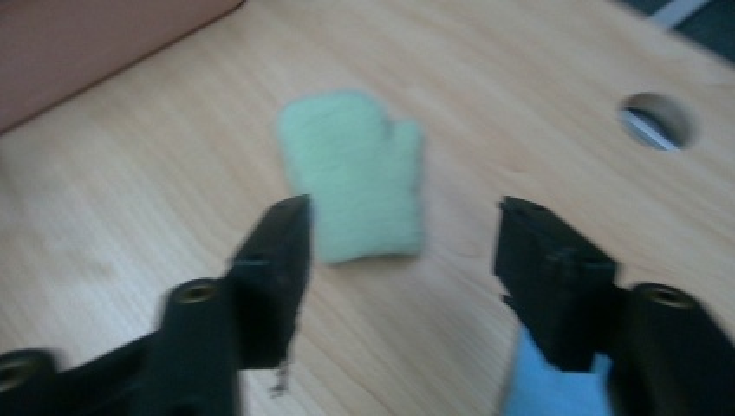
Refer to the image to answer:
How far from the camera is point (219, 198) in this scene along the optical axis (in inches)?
9.22

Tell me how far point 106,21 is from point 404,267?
0.246 metres

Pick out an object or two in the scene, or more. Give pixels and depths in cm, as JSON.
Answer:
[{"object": "single green mitten", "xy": [354, 179], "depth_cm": 21.8}]

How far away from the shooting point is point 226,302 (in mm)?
66

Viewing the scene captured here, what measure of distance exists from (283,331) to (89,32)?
0.878 feet

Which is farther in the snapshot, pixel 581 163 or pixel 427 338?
pixel 581 163

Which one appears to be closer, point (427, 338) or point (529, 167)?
point (427, 338)

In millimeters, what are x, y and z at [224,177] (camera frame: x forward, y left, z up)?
(240, 91, 19)

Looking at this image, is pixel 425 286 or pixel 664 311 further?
pixel 425 286

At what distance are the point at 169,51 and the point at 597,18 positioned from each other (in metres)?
0.340

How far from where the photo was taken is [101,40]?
0.815 feet

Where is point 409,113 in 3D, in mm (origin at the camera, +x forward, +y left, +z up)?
(263, -30, 66)

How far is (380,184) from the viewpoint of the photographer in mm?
217

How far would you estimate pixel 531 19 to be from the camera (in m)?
0.303

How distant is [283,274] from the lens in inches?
2.98

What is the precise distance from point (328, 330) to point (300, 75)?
0.180 metres

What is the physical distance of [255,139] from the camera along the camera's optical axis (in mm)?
252

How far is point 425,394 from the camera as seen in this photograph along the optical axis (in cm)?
19.1
